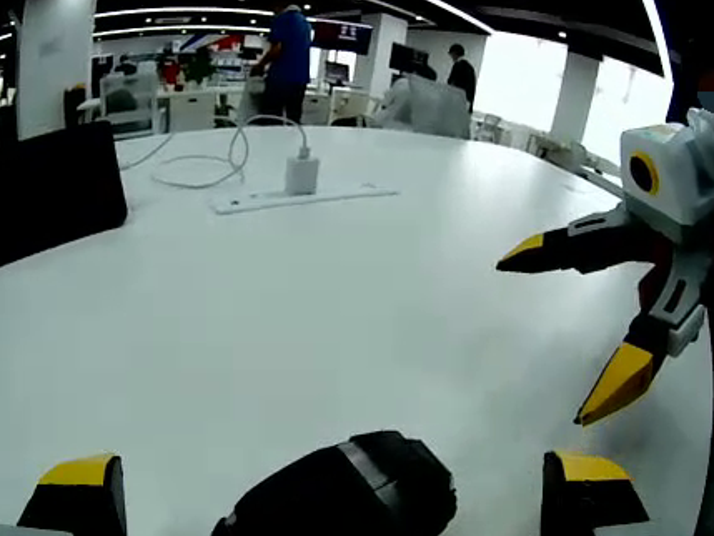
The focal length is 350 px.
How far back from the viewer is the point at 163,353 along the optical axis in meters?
0.211

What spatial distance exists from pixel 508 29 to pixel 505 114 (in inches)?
66.76

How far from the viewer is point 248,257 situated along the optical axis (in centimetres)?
33.3

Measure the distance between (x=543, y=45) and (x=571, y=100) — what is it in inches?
44.81

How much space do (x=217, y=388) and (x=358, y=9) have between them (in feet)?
24.889

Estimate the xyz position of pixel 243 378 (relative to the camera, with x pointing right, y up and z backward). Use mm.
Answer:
(-72, -70, -209)

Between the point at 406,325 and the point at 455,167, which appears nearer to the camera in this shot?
the point at 406,325

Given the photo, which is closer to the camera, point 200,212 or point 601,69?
point 200,212

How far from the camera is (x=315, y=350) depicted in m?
0.242

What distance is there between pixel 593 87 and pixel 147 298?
6316 mm

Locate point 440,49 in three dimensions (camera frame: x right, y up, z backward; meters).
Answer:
(1.712, 4.491, -6.110)

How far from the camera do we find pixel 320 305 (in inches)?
11.33

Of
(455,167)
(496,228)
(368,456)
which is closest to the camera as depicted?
(368,456)

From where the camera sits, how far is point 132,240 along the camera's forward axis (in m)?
0.329

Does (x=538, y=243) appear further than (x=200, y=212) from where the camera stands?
No

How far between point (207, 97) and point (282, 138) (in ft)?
8.213

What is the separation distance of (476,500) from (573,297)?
0.311 m

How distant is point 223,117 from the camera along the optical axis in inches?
102.72

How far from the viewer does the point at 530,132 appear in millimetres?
5163

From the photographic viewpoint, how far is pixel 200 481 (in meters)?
0.143

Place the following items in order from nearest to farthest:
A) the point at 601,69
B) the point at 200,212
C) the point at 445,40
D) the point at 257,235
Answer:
1. the point at 257,235
2. the point at 200,212
3. the point at 601,69
4. the point at 445,40

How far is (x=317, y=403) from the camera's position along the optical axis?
0.203 m

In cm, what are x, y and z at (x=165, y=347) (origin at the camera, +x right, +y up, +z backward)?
(-13.3, -5.4, -21.7)
